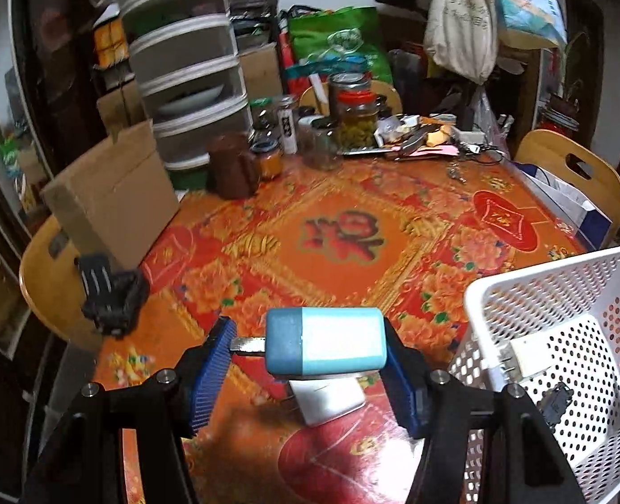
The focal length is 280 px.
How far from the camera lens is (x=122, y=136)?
0.358 metres

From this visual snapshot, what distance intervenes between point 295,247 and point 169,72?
440 millimetres

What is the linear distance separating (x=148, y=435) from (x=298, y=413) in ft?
0.756

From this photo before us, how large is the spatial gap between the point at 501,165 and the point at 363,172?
0.385 m

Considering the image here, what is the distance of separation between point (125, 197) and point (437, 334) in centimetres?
50.6

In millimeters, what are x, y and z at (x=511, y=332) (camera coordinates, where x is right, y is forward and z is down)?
(219, 229, 87)

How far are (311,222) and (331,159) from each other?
19.3 centimetres

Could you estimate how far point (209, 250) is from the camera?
1.438 ft

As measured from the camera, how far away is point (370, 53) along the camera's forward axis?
2.855ft

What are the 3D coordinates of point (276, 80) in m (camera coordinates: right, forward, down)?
(-0.116, 0.851, -0.620)

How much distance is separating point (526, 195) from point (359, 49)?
832 millimetres

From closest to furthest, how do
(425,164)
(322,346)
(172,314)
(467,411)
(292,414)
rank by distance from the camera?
1. (467,411)
2. (322,346)
3. (292,414)
4. (172,314)
5. (425,164)

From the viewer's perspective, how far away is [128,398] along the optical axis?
6.2 cm

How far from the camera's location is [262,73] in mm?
817

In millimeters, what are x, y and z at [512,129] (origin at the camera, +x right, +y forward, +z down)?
(782, 764, -468)

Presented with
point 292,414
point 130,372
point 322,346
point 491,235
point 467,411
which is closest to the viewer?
point 467,411

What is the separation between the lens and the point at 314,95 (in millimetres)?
947

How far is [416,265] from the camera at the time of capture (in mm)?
365

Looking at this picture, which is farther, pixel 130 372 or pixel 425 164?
pixel 425 164

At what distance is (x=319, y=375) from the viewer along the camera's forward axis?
9.1 cm

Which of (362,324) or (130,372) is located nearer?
(362,324)

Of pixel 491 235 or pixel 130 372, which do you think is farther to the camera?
pixel 491 235

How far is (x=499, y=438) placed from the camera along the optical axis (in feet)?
0.162
